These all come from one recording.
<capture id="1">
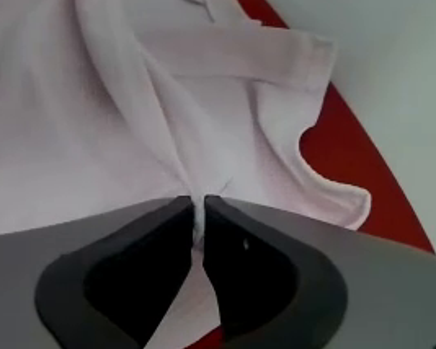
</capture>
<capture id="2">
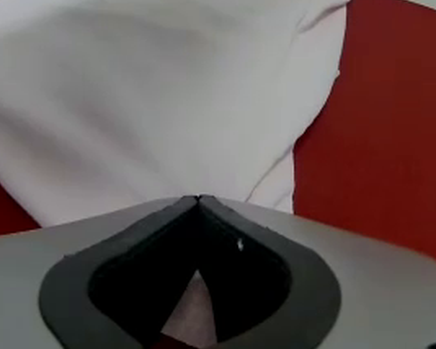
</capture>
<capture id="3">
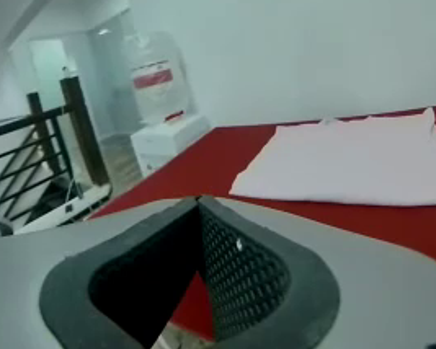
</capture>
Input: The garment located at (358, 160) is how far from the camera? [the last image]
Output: The depth is 636 millimetres.
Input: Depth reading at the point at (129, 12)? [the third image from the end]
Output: Roughly 179 millimetres from the viewpoint.
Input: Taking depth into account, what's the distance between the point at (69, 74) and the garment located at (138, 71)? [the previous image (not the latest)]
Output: Roughly 48 millimetres.
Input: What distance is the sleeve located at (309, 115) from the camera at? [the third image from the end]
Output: Close to 215 millimetres.
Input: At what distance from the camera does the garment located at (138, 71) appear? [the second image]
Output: About 148 millimetres.
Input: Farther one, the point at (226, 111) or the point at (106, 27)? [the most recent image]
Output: It's the point at (106, 27).
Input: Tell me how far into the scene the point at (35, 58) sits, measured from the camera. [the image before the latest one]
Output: It's roughly 143 millimetres from the lens.
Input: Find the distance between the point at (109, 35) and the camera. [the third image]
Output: Looks like 3378 millimetres.
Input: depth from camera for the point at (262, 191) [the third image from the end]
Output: Somewhere near 175 millimetres.
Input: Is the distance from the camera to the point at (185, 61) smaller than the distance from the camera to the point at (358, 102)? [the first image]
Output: yes
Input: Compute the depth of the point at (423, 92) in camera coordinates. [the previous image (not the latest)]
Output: Around 180 millimetres.
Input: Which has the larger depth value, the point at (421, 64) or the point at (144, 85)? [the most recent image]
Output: I think the point at (144, 85).
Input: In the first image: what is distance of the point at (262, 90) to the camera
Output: The camera is 201 millimetres from the point at (262, 90).
